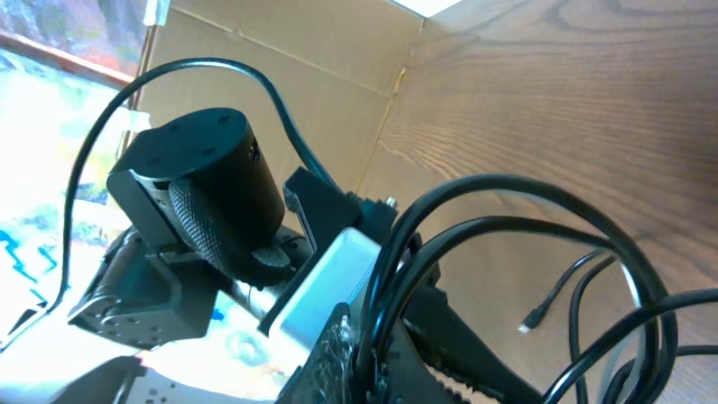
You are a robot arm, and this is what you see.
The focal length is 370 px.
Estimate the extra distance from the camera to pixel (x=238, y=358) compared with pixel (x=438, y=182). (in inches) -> 19.7 inches
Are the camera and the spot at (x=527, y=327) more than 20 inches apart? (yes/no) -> No
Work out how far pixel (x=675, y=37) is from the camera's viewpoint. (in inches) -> 12.1 inches
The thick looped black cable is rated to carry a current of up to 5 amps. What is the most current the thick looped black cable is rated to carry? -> It is rated to carry up to 5 amps.
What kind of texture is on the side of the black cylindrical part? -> Part of its side has a fine, bumpy knurled texture.
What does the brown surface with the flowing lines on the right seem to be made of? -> It seems to be made of wood.
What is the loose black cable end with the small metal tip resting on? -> The plain tan surface
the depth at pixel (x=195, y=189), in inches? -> 6.3 inches
